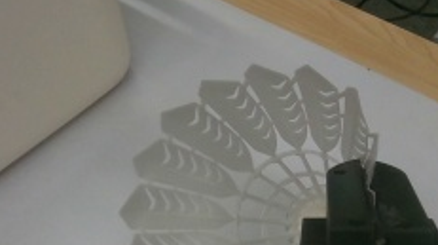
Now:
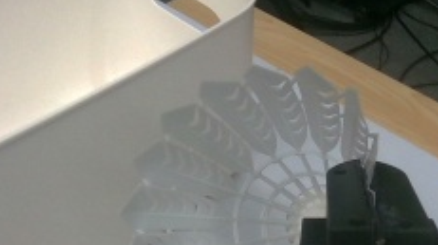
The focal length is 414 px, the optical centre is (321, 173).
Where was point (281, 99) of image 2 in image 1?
moved
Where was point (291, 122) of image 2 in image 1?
moved
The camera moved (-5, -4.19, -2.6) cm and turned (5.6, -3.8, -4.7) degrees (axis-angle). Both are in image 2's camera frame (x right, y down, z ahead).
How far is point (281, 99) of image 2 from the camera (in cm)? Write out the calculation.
In image 1: it moved, so can't triangulate
Depth by eye ≈ 16.2 cm
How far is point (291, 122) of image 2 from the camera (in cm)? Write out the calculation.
In image 1: it moved, so can't triangulate
Depth by eye ≈ 16.2 cm
